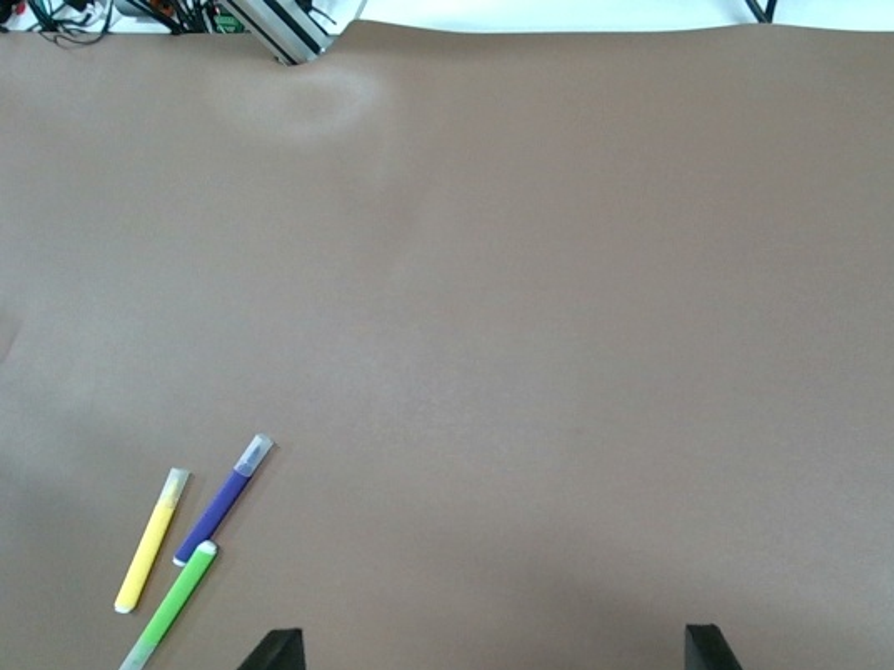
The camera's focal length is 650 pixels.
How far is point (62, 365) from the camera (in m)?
0.72
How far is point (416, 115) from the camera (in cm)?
58.2
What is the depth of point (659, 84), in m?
0.48
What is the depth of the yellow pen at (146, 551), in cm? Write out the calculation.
True size ~ 13.1 cm
Edge pixels: (122, 611), (181, 468)
Size in pixels = sqrt((181 - 122)**2 + (611 - 468)**2) = 155 px
Distance = focal length * true size / size in pixels = 650 * 13.1 / 155 = 54.9 cm
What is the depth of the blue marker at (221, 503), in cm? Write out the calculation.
True size ~ 13.2 cm
Edge pixels: (179, 566), (267, 436)
Size in pixels = sqrt((267 - 179)**2 + (566 - 436)**2) = 157 px
Distance = focal length * true size / size in pixels = 650 * 13.2 / 157 = 54.6 cm
